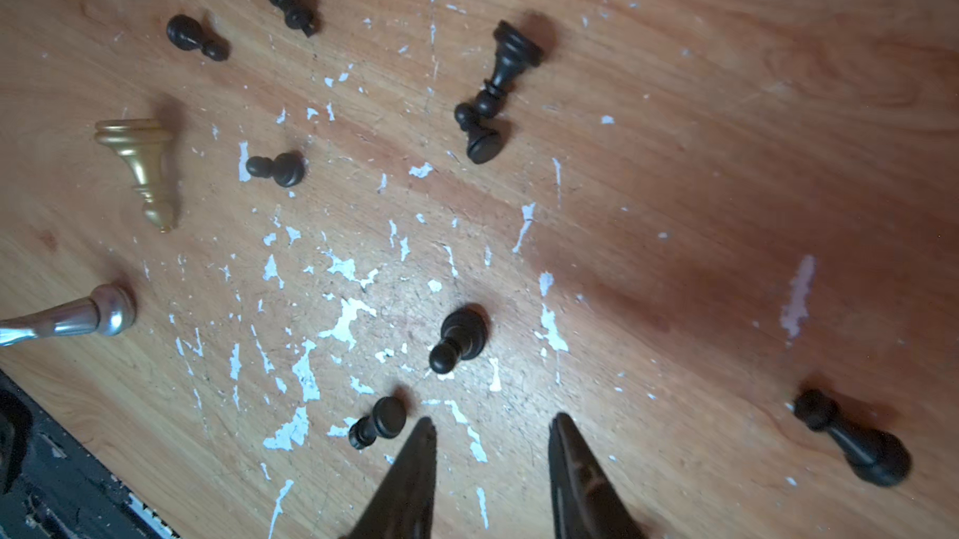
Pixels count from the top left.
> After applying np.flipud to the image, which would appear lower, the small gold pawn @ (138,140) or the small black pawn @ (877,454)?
the small gold pawn
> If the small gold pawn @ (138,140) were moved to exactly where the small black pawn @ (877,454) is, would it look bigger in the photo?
yes
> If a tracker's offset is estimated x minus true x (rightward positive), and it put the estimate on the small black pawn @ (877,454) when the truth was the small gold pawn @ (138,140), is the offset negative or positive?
positive
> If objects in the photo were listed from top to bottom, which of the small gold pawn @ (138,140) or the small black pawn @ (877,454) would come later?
the small black pawn
